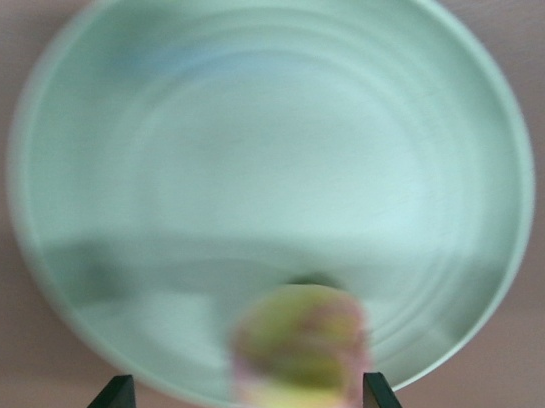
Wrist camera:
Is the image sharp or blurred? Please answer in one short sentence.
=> The image is noticeably blurred.
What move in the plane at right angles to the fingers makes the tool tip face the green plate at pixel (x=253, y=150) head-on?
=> right by 0.1 in / up by 3.9 in
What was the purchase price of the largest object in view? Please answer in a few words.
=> The photo cannot show this.
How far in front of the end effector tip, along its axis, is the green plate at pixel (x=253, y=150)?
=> 0.7 in
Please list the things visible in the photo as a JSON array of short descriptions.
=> ["pale green round plate", "blurred yellow-green and pink object", "two dark gripper tips", "brownish-pink surface"]
